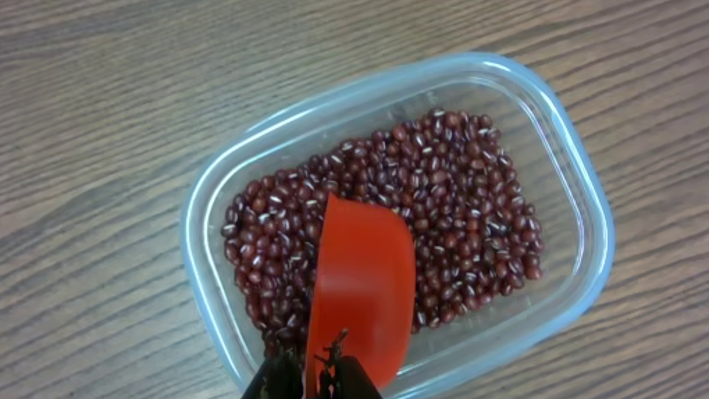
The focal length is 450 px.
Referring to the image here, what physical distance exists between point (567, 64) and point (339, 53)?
0.426 ft

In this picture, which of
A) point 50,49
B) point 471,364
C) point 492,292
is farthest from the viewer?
point 50,49

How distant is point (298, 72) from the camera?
0.251m

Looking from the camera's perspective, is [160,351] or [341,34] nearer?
[160,351]

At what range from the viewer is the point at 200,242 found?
16.5 cm

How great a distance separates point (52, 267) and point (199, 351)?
3.52 inches

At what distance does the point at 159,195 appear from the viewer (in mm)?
235

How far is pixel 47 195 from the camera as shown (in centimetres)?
22.9

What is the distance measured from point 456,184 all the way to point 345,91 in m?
0.074

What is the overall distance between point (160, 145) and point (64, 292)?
0.302ft

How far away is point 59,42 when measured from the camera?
0.240m

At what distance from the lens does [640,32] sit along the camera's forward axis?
0.273 metres

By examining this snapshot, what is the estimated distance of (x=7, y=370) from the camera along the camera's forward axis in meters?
0.216

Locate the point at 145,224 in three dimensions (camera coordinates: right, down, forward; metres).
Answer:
(-0.111, 0.013, 0.232)

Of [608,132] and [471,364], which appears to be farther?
[608,132]

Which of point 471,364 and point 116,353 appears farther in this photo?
point 116,353

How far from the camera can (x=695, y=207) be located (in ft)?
0.861

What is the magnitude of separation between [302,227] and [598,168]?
0.172 metres

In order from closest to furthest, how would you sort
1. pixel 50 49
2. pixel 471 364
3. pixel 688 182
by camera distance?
pixel 471 364 → pixel 50 49 → pixel 688 182

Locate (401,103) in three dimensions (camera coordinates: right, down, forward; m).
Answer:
(0.019, -0.040, 0.192)

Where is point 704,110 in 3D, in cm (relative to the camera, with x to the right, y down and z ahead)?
(19.8, -5.0, 27.1)

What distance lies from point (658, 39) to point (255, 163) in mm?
247

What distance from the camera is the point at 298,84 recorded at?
0.819 ft
